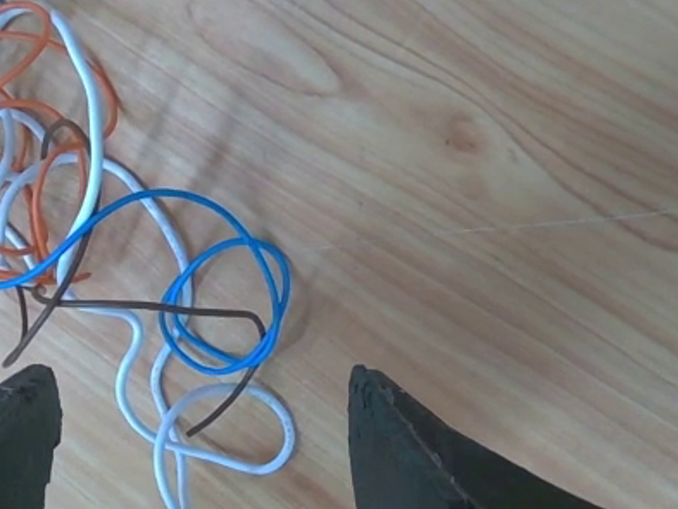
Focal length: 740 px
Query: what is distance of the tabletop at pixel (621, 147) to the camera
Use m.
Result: 0.172
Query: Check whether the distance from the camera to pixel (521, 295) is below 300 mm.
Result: Yes
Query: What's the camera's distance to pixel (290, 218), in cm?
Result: 19.6
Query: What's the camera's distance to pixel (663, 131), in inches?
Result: 6.7
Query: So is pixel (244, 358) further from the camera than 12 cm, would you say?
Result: Yes
